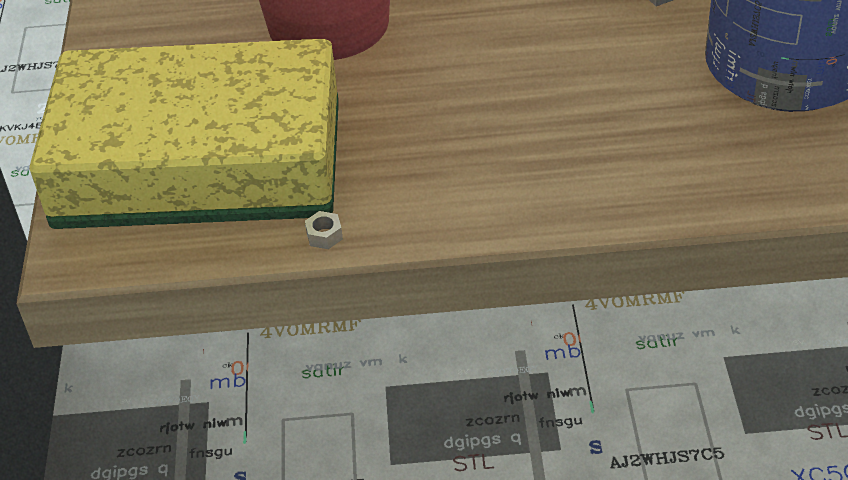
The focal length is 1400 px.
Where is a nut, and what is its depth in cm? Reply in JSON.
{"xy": [320, 224], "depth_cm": 53.8}
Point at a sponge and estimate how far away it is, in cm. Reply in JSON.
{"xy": [189, 134], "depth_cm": 53.2}
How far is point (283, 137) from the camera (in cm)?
52.8
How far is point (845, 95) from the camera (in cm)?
56.5
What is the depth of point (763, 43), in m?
0.547
